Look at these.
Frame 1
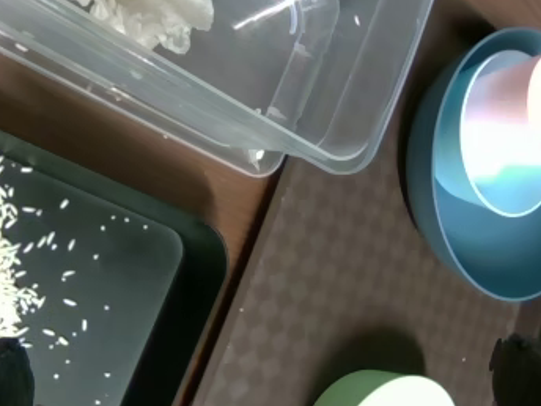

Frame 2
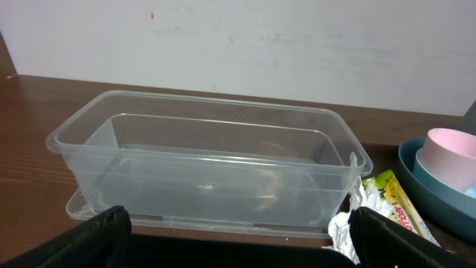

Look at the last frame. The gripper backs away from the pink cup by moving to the left.
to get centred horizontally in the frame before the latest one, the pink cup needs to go left.
